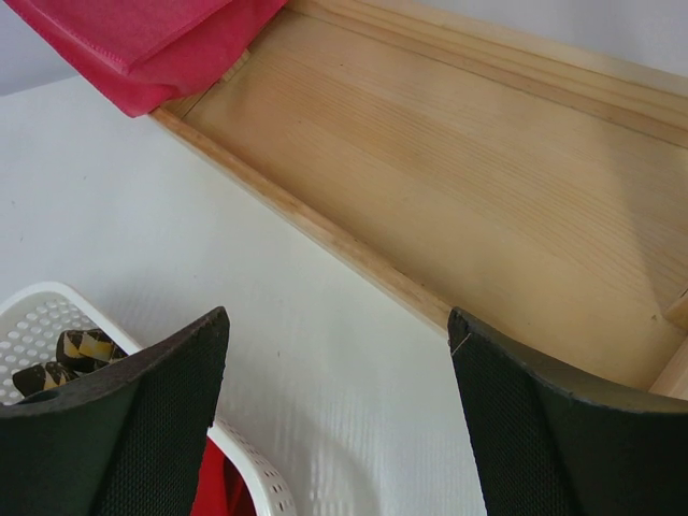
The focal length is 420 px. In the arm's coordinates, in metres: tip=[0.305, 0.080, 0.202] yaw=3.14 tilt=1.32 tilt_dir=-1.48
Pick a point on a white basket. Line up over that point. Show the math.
White basket: at (39, 312)
Going straight down, the gripper lands at: (425, 389)
Offset right in the image: about -0.337 m
Offset up in the image: about 0.077 m
Image right, in the arm's axes = (cos(yaw), sin(yaw)) = (cos(3.14), sin(3.14)) = (-1.000, 0.002)
Image up, in the arm's axes = (-sin(yaw), cos(yaw)) = (-0.002, -1.000)
Move = offset right * image right + offset up * image up = -0.337 * (-1.000, 0.002) + 0.077 * (-0.002, -1.000) = (0.337, -0.078) m
Goal = tip + move = (0.305, 0.080) + (0.337, -0.078) = (0.642, 0.002) m
Distance to move = sqrt(0.337^2 + (-0.078)^2) = 0.346 m
Lined up to begin with (within 0.02 m)? 0.346 >= 0.02, so no
